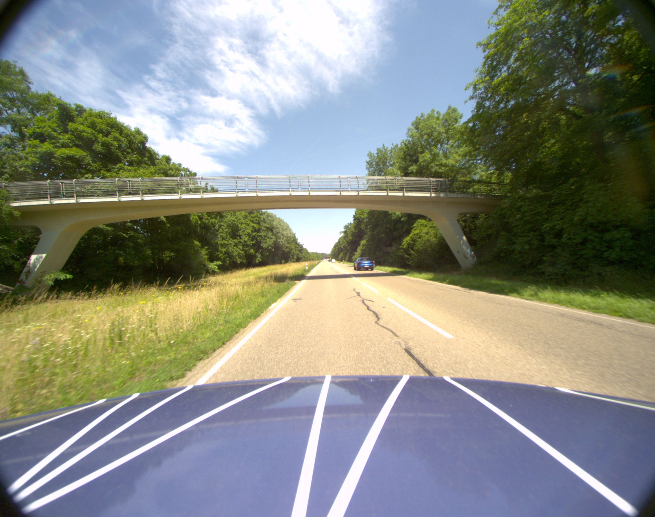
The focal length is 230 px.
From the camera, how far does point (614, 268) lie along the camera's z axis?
1006cm

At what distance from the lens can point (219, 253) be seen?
33207 millimetres

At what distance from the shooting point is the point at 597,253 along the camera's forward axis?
9.50 m

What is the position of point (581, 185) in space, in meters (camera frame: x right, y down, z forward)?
(11.01, -3.28, 10.02)

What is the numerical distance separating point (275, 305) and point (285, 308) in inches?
27.0

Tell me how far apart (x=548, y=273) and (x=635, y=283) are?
2562mm

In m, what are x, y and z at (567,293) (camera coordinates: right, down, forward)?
(8.60, 1.16, 8.27)

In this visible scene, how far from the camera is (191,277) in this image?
92.5ft

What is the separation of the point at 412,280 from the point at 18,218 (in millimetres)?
22486

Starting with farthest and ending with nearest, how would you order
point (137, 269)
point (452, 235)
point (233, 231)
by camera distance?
point (233, 231), point (137, 269), point (452, 235)

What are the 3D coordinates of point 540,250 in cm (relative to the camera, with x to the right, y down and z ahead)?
(1090, -57, 1184)

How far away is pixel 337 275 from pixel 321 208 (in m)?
7.91

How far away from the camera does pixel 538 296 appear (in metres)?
7.48

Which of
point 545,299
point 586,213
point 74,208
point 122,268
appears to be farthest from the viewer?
point 122,268

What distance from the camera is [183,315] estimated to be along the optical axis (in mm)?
5846

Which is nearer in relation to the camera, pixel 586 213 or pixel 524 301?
pixel 524 301

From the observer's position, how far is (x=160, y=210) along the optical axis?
14627mm

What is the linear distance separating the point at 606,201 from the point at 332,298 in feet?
36.8

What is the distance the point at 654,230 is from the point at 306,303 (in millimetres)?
12616

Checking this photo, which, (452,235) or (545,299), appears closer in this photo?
(545,299)

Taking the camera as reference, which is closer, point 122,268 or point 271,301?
point 271,301

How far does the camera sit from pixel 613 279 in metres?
8.91

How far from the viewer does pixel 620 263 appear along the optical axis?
878 centimetres
